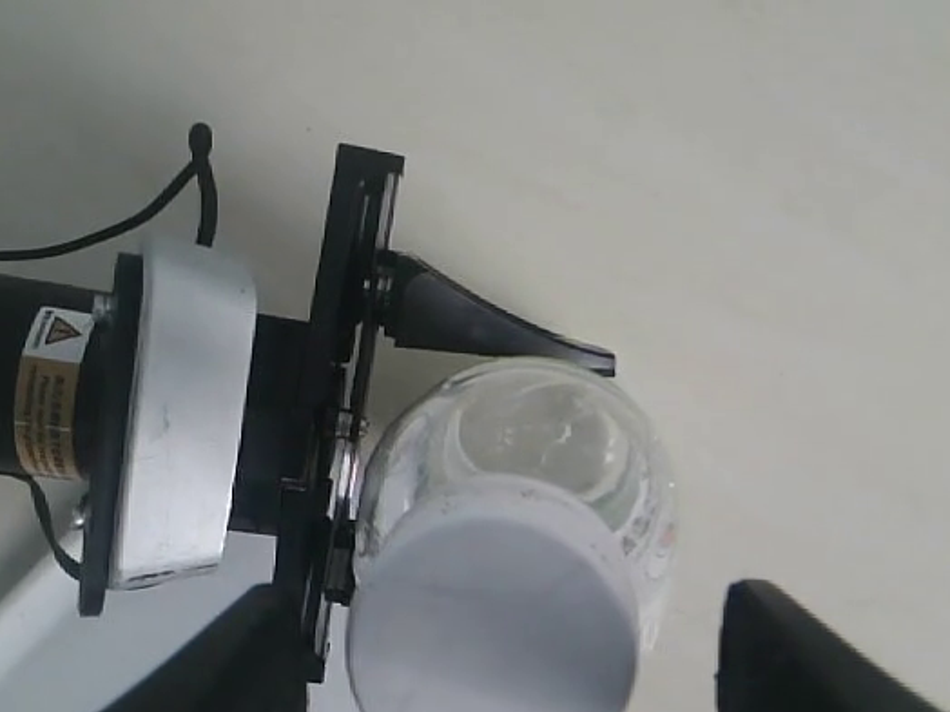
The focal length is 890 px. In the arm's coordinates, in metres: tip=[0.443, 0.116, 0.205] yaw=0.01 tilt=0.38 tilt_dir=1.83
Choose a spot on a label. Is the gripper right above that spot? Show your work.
Label: at (46, 375)
Where the gripper would land: (517, 650)
Gap right in the picture ≈ -0.132 m
Gap up in the picture ≈ 0.038 m
Picture right, in the arm's axes = (cos(yaw), sin(yaw)) = (cos(0.01), sin(0.01)) = (1.000, 0.010)
Picture up, in the arm's axes = (-sin(yaw), cos(yaw)) = (-0.010, 1.000)
Move = gap right × picture right + gap up × picture up = -0.132 × (1.000, 0.010) + 0.038 × (-0.010, 1.000) = (-0.132, 0.037) m
Target = tip + move = (0.443, 0.116) + (-0.132, 0.037) = (0.311, 0.153) m
Distance to move = √((-0.132)² + 0.037²) = 0.137 m
Lined up (within 0.02 m)? 0.137 ≥ 0.02, so no
